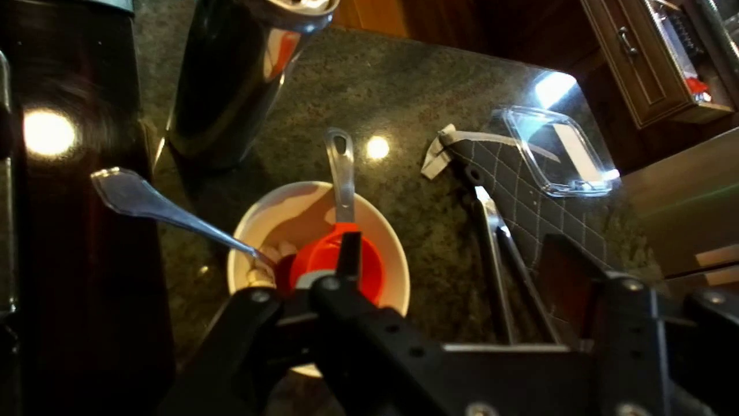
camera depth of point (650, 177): 1571 millimeters
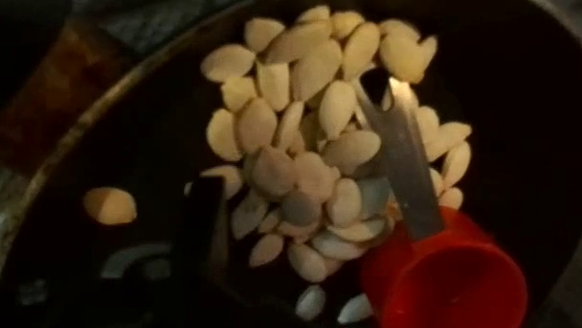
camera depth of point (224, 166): 221 millimeters
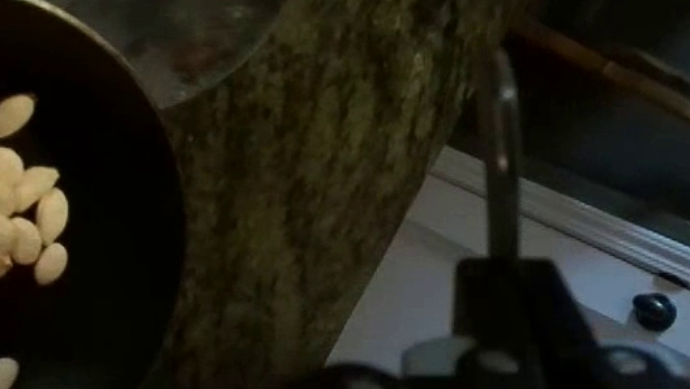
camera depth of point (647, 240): 1780 millimeters
